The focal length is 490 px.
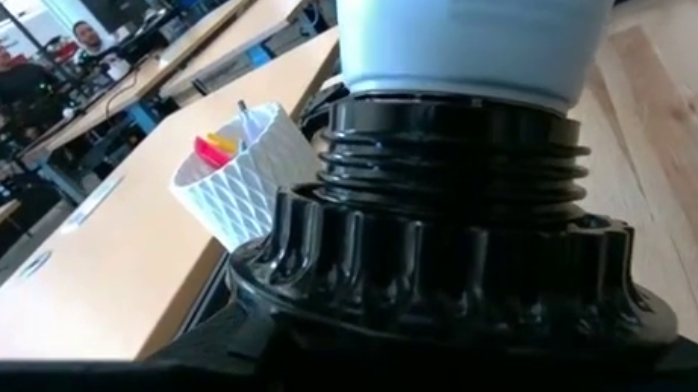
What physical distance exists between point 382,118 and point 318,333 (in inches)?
1.26

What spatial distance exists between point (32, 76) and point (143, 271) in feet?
11.715

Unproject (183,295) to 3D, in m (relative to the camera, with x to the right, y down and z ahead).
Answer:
(-0.199, 0.120, 0.603)

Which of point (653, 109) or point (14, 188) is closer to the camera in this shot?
point (653, 109)

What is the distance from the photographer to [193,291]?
614 millimetres

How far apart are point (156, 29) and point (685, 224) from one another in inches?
179.10

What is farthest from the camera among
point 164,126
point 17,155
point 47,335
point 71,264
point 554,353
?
point 17,155

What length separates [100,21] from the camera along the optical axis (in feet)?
13.222

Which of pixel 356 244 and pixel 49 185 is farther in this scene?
pixel 49 185

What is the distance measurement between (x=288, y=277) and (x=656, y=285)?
247mm

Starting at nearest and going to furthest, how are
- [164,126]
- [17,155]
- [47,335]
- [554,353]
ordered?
1. [554,353]
2. [47,335]
3. [164,126]
4. [17,155]

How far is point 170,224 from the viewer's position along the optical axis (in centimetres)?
79.2

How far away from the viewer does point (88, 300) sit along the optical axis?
0.742 metres

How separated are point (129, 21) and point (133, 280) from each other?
416.0 centimetres

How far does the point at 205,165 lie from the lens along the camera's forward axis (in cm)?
45.4

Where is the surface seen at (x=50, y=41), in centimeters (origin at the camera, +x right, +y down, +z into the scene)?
(-257.1, -133.4, 423.2)

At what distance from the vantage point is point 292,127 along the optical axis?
427 millimetres

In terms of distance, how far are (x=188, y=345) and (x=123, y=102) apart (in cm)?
276.2

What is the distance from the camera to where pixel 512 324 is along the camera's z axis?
0.064 metres

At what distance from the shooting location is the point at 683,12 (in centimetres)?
41.9

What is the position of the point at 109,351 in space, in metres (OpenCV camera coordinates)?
(-0.273, 0.178, 0.574)

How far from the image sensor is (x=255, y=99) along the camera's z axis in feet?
3.654

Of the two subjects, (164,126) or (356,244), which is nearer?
(356,244)
